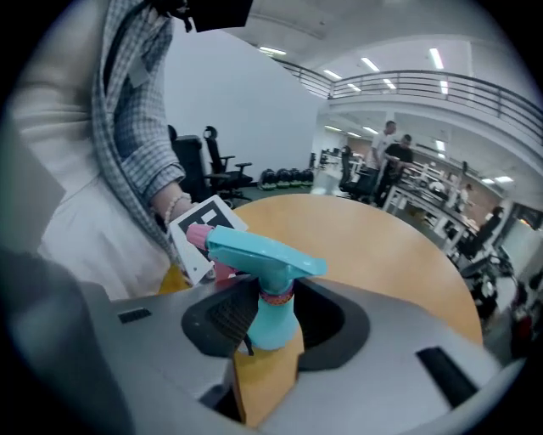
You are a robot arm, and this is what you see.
How far back from the lens is point x=311, y=101? Answer: about 2.37 m
When you look at this photo, can you tell me which of the two, point x=331, y=275 or point x=274, y=110, is positioned farther away from the camera that took it? Answer: point x=274, y=110
distance camera point x=305, y=105 Answer: about 2.36 m
In terms of distance to the camera, which is greater: point x=213, y=113 or point x=218, y=252? Answer: point x=213, y=113
